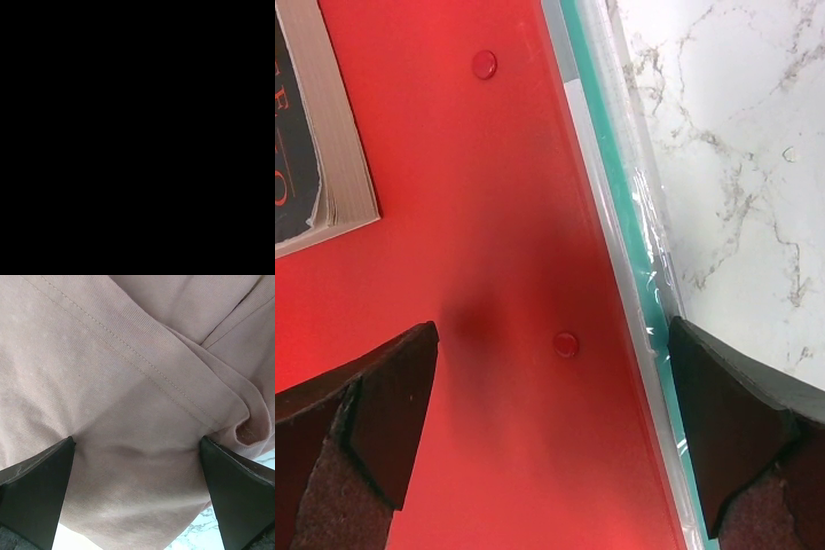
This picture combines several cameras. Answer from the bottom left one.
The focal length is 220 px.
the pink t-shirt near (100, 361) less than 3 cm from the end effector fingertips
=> No
